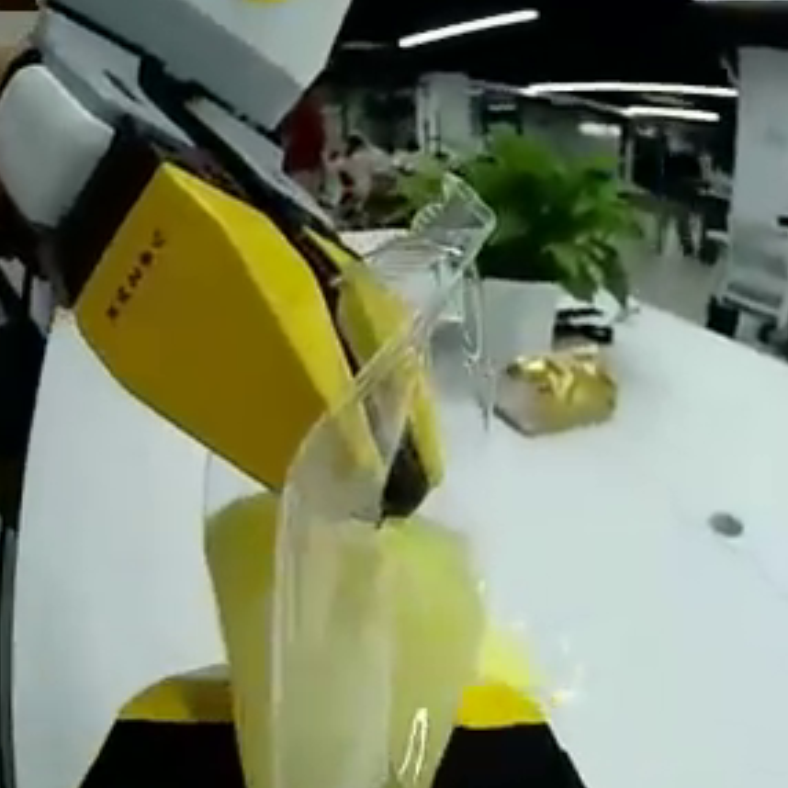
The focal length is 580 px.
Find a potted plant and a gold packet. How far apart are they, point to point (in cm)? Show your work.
Potted plant: pixel (566, 216), depth ≈ 68.3 cm
Gold packet: pixel (555, 392), depth ≈ 60.9 cm
Difference across the image ≈ 23.9 cm
Depth difference = 68.3 - 60.9 = 7.4 cm
Total distance = √(difference across the image² + depth difference²) = √(23.9² + 7.4²) = 25.0 cm
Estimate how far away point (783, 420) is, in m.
0.647
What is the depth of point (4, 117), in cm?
8.3
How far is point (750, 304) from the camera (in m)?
2.642
